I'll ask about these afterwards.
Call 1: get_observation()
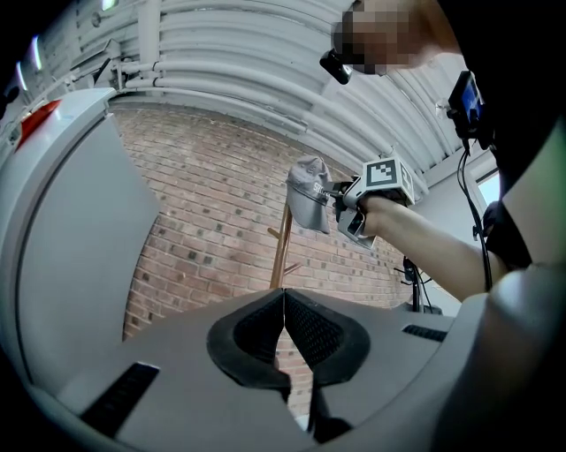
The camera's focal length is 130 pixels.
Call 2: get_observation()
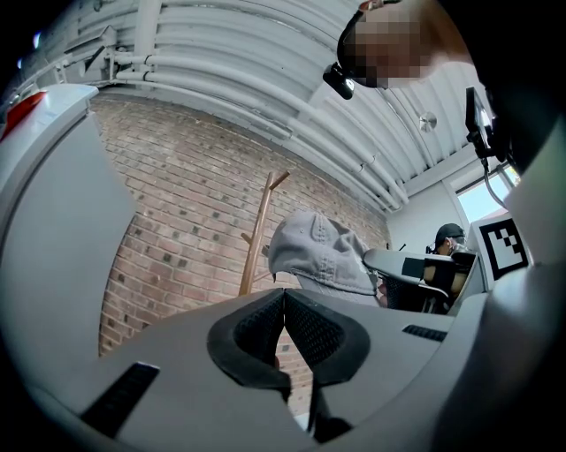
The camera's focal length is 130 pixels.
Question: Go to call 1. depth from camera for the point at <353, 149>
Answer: 112.4 centimeters

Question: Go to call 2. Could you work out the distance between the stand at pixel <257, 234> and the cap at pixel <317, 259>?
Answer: 29.8 centimeters

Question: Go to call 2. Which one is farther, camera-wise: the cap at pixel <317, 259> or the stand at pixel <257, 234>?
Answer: the stand

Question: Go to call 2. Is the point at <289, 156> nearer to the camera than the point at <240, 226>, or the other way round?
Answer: the point at <240, 226>

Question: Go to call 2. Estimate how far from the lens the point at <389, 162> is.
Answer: 147.2 centimeters

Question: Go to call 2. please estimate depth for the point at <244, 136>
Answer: 101.7 centimeters

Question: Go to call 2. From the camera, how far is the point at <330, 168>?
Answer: 136.7 centimeters

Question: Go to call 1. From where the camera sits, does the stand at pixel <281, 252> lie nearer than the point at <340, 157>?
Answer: yes

